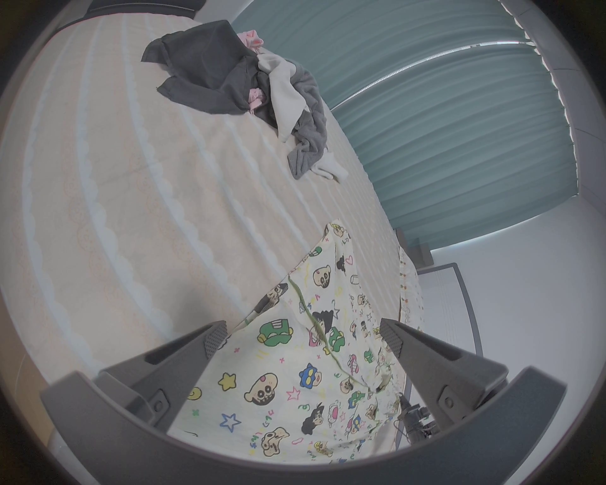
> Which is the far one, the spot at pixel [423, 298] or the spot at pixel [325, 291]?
the spot at pixel [423, 298]
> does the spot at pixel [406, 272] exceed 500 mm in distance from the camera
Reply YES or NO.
YES
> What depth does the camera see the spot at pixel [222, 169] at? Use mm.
about 209 mm
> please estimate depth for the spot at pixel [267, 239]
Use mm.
about 236 mm
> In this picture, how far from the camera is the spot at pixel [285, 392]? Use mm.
about 172 mm
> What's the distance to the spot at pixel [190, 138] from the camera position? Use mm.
about 177 mm
